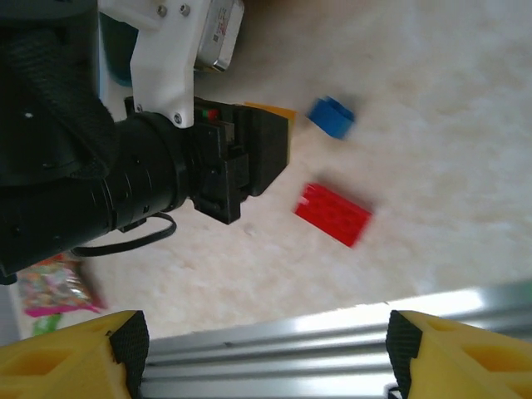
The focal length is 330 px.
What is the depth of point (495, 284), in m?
0.249
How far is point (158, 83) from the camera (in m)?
0.182
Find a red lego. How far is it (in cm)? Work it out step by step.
Pixel: (342, 219)
Edge pixels: (301, 197), (362, 231)
Span in the image = sqrt((362 - 301)^2 + (231 - 197)^2) = 70 px
Real span ≈ 6.3 cm
Distance from the camera = focal length * real span / span in the image = 330 * 6.3 / 70 = 29.7 cm
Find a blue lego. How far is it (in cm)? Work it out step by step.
Pixel: (333, 118)
Edge pixels: (314, 105), (348, 129)
Span in the image = sqrt((348 - 314)^2 + (129 - 105)^2) = 42 px
Real span ≈ 3.5 cm
Distance from the camera = focal length * real span / span in the image = 330 * 3.5 / 42 = 27.5 cm
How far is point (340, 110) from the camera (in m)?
0.273
